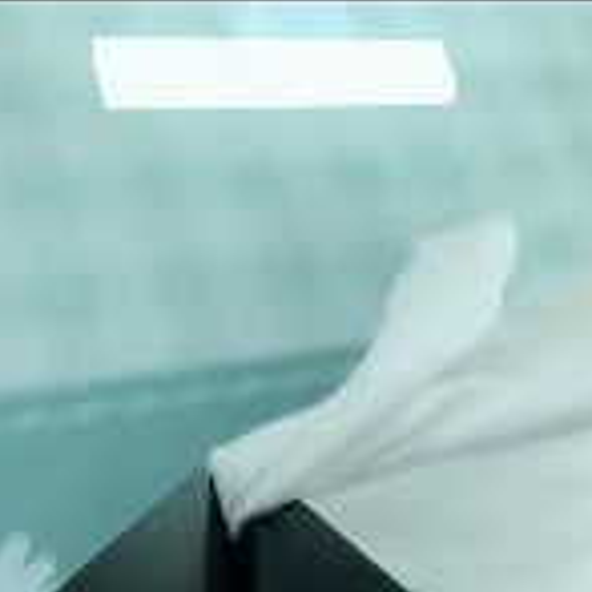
Q: Based on this photo, what's the distance between the spot at <223, 255> and the spot at <247, 94>?
A: 0.140m B: 1.367m C: 0.640m D: 0.300m
A: A
Q: Depth of the spot at <223, 255> from the viewer?
A: 0.239m B: 0.632m C: 1.028m D: 0.389m
A: B
Q: Is the spot at <219, 50> at a shallower depth than the spot at <90, 416>?
A: No B: Yes
A: A
Q: Camera distance of the spot at <308, 159>?
A: 0.397m B: 0.699m C: 0.225m D: 1.230m
A: B
Q: what is distance of the spot at <316, 78> to the camera
A: 1.495m B: 0.729m
A: B
Q: Would the spot at <247, 94> be more than 1.4m from the camera in this shot?
A: No B: Yes
A: A
